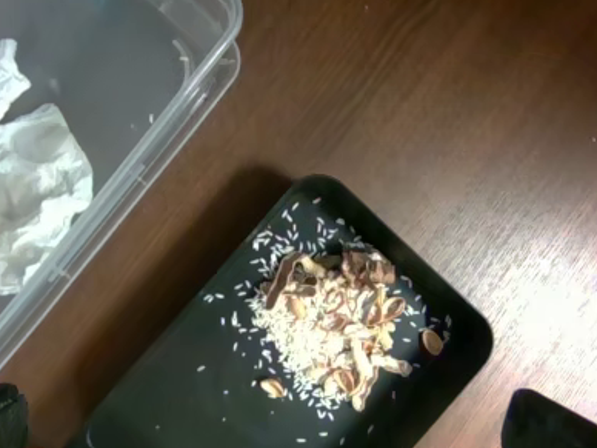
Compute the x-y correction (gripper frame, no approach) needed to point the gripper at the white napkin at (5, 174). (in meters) Go 0.169 meters left and 0.031 meters down.
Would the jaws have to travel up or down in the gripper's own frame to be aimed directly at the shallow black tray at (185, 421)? It's down.
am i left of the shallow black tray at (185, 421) no
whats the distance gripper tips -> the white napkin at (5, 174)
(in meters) About 0.293 meters from the white napkin at (5, 174).
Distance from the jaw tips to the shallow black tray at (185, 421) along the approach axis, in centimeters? About 20.5 centimeters along the axis.
